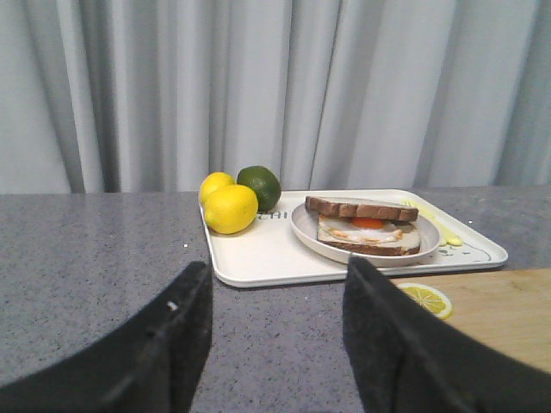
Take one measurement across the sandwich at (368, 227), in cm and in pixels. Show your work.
Real size ≈ 13.4 cm
Edges: (318, 221), (418, 233)
Size in pixels = sqrt((418 - 318)^2 + (233 - 221)^2) = 101 px
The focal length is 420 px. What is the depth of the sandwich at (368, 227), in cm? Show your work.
Depth = focal length * real size / size in pixels = 420 * 13.4 / 101 = 55.7 cm
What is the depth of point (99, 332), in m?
0.372
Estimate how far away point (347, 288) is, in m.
0.115
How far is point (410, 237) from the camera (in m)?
0.550
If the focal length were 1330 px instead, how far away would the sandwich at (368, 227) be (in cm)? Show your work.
Depth = focal length * real size / size in pixels = 1330 * 13.4 / 101 = 176.5 cm
